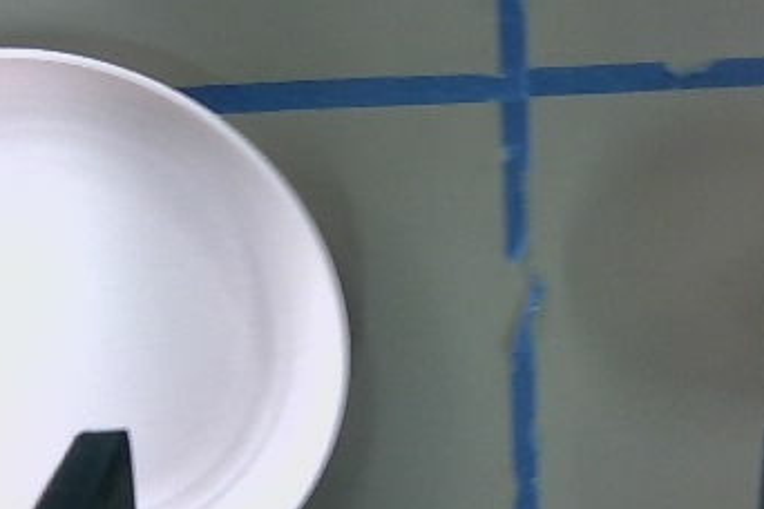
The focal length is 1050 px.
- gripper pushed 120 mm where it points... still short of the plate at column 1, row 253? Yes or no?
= yes
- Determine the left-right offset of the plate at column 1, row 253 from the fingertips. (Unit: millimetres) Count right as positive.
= -139
